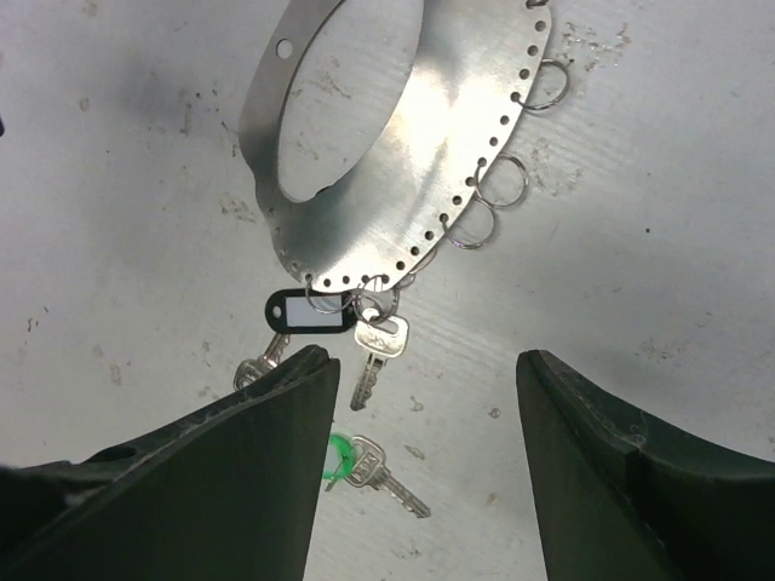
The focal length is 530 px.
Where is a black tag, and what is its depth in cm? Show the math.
Pixel: (293, 317)
Edge pixels: (310, 290), (311, 333)
Apparent size = √((311 - 310)² + (333 - 290)²) = 43 px
Real size ≈ 2.1 cm
Depth = focal length × real size / apparent size = 530 × 2.1 / 43 = 25.9 cm
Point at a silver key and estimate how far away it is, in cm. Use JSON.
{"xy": [372, 475], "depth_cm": 26.1}
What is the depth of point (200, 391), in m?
0.279
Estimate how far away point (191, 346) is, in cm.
27.6
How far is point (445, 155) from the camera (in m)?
0.230
